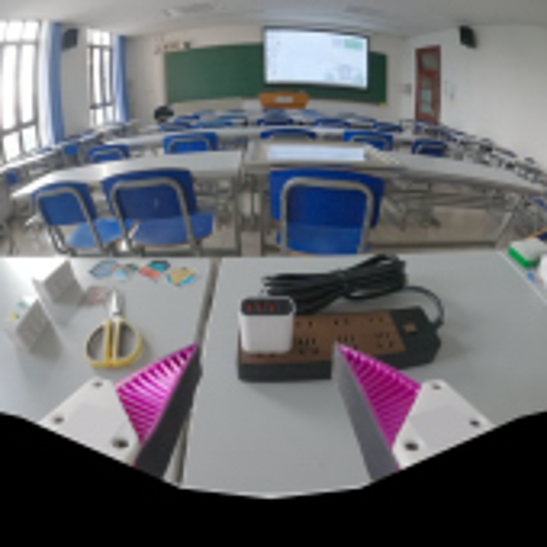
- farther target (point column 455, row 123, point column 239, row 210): Point column 455, row 123
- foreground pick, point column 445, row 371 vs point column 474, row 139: Point column 445, row 371
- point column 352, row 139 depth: 1.7 meters
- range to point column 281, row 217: 0.9 meters
